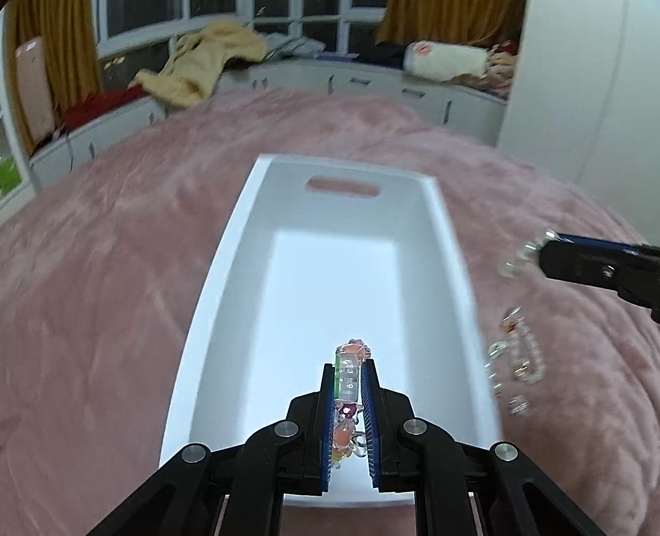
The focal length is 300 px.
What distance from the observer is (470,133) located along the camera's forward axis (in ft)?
4.479

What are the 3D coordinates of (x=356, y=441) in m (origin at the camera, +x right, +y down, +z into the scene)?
(0.010, 0.069, 0.104)

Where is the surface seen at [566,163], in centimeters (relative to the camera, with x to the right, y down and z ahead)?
(94.5, -45.9, 87.4)

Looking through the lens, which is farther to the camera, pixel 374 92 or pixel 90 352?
pixel 374 92

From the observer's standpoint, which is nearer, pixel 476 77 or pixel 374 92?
pixel 476 77

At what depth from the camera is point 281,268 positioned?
1.061 ft

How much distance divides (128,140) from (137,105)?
0.589 metres

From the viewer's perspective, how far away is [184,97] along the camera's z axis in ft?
3.992

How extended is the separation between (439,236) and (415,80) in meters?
1.585

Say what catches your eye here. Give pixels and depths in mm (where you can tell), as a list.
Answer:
- empty white tray (238,273): 213 mm
- colourful bead bracelet (351,389)

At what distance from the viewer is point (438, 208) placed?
26.2 cm

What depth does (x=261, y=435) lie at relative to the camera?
0.072m

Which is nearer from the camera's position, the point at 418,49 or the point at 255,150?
the point at 255,150

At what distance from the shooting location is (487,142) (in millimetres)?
1330

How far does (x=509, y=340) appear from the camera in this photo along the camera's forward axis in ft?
0.900

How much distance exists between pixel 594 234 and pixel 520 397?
0.414 meters

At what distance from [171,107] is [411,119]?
4.107 ft

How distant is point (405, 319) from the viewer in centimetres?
29.2
